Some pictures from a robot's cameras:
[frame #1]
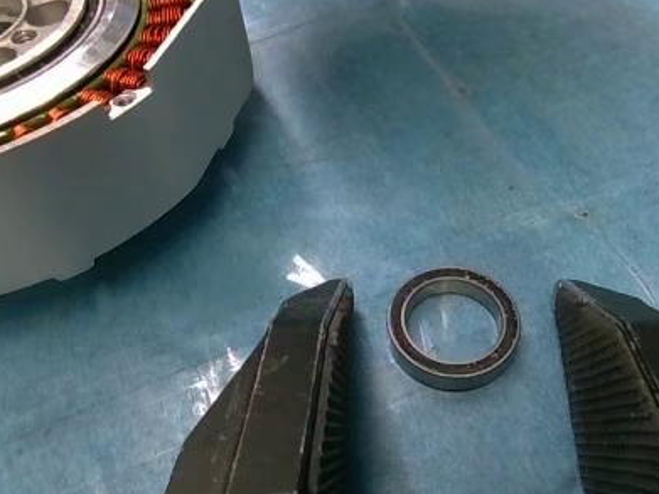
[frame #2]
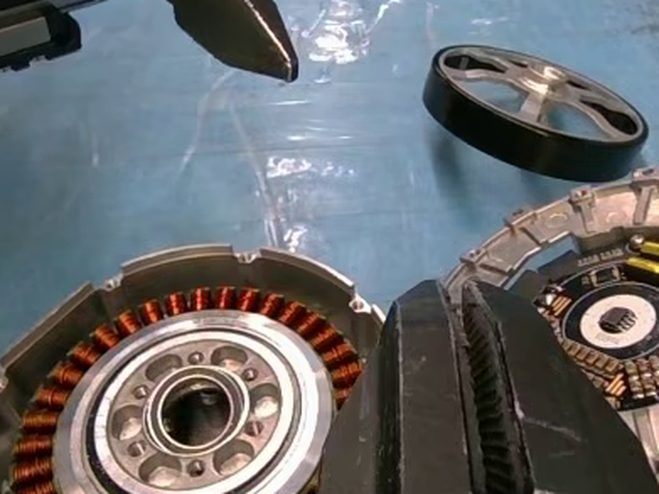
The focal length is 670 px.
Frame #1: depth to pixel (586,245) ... 11.1 centimetres
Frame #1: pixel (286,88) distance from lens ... 14.3 centimetres
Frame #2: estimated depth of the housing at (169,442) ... 14.3 centimetres
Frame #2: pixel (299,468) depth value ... 13.8 centimetres
